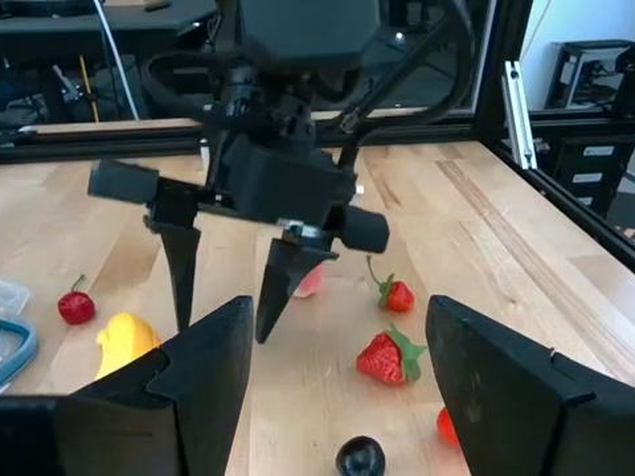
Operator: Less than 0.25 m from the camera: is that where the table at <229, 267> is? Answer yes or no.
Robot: no
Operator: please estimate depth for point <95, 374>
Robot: 0.281 m
